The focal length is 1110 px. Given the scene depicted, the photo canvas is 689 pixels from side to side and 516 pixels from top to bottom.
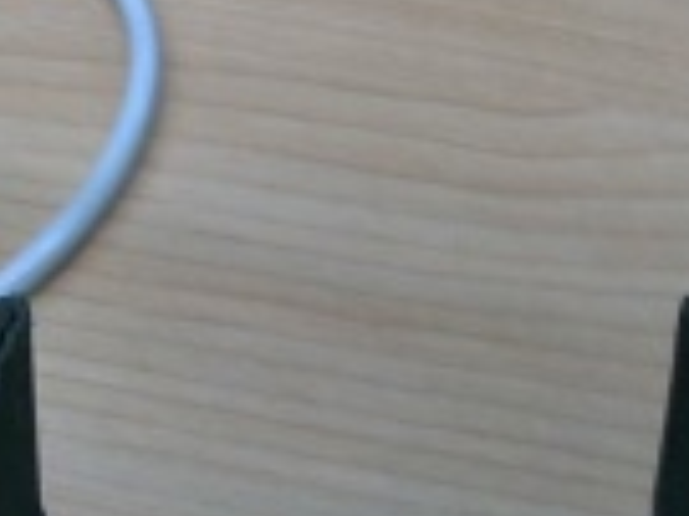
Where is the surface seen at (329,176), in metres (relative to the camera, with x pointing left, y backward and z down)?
(0.003, -0.188, -0.014)

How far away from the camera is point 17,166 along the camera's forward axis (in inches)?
7.51

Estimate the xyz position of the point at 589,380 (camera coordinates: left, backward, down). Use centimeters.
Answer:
(-3.5, -16.3, 1.8)

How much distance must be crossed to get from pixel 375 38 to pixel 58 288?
7.7cm

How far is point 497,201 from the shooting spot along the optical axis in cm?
18.4

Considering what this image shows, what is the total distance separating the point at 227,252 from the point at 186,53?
0.159 ft

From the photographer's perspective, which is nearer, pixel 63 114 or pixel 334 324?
pixel 334 324

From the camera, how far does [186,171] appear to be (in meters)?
0.189

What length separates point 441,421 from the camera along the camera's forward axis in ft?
0.521

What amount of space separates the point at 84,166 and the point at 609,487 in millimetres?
101

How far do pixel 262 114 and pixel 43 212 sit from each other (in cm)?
4.2

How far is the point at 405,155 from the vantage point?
0.625ft

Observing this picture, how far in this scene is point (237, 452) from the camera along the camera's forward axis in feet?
0.512

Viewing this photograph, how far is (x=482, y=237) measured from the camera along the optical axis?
180 mm

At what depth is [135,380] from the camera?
164 mm

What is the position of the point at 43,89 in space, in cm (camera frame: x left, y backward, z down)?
(5.6, -20.3, -3.1)

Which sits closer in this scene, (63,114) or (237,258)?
(237,258)

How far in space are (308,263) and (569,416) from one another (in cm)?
4.7

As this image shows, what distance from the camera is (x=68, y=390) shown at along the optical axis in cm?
16.3

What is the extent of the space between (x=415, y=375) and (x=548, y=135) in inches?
2.10
